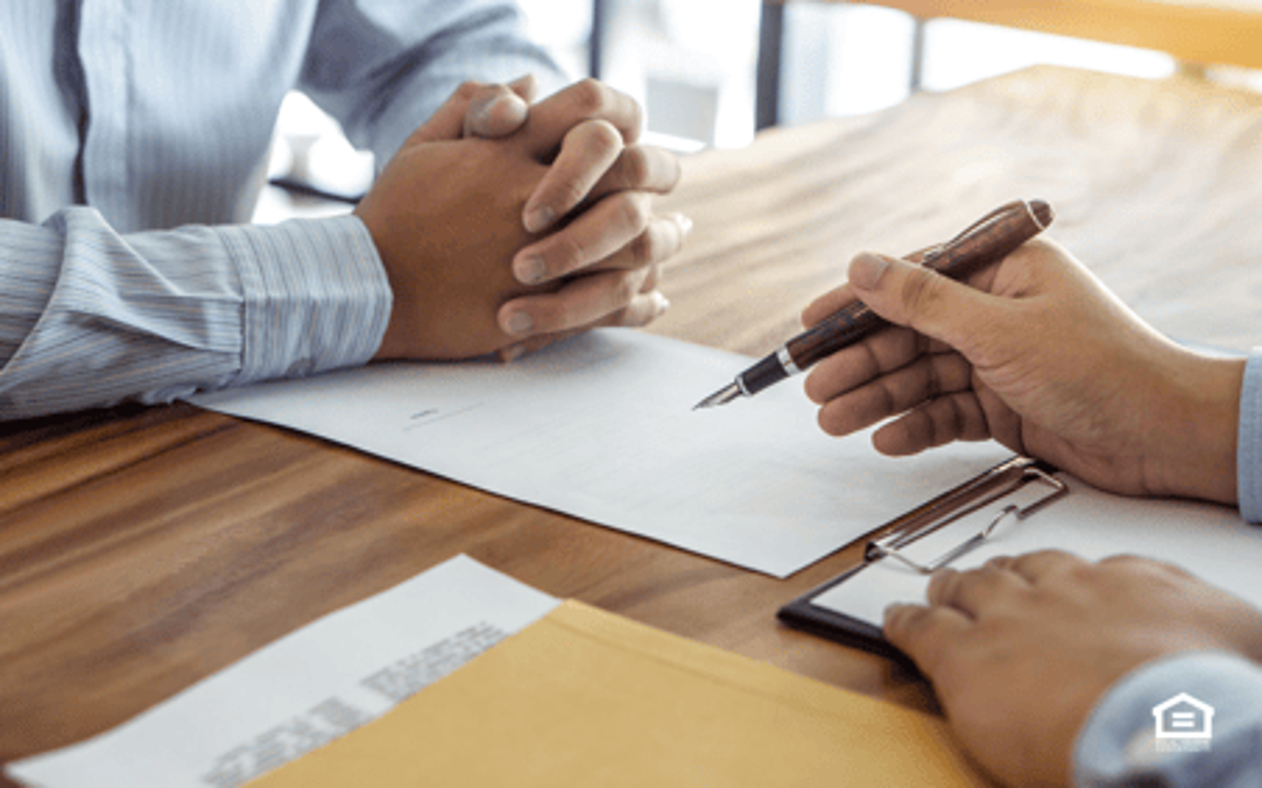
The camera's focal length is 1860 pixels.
Question: depth from camera for the clipboard
a) 121 centimeters
b) 56 centimeters
Answer: b) 56 centimeters

Question: Quick one: depth of the pen at [869, 322]?
a) 63 centimeters
b) 226 centimeters
c) 426 centimeters
d) 120 centimeters
Answer: a) 63 centimeters

Question: How far is the pen at [869, 322] located from the surface at [624, 565]?
a) 14 centimeters
b) 59 centimeters
c) 120 centimeters
d) 29 centimeters
Answer: a) 14 centimeters

Question: At what distance from the camera does the white paper document at [624, 442] appear?
a) 14 centimeters
b) 30 centimeters
c) 63 centimeters
d) 132 centimeters
Answer: c) 63 centimeters

